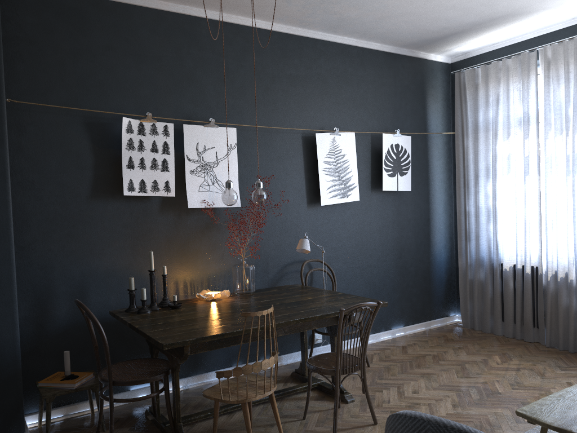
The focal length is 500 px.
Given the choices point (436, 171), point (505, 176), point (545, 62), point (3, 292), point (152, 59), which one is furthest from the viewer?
point (436, 171)

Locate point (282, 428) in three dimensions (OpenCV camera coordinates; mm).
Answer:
(-37, 1174, 2873)

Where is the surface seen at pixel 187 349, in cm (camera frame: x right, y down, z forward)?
(-57, 70, 282)

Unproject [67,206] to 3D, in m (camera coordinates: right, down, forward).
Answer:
(-1.54, -0.12, 3.48)

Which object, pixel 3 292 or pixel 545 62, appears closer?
pixel 3 292

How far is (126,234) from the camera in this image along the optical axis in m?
3.71

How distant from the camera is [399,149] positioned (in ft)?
16.7

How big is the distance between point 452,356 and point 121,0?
13.1 feet

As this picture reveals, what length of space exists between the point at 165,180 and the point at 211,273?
853 millimetres

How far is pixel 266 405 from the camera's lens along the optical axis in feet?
11.7

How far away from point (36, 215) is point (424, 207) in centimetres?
381

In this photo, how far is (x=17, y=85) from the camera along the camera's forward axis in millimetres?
3305

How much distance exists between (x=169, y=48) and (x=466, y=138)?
10.6ft

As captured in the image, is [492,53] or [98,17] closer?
[98,17]

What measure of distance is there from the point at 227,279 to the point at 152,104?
1.52 m

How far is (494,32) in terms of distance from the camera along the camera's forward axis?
4.80 meters

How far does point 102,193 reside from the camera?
3.61 metres

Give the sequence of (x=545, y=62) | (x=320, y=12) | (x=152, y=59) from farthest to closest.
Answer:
(x=545, y=62), (x=320, y=12), (x=152, y=59)

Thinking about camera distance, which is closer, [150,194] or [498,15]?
[150,194]

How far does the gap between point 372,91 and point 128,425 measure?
3694mm

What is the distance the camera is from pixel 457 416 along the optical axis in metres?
3.26

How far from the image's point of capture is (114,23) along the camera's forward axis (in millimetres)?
3640

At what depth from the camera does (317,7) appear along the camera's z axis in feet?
13.2
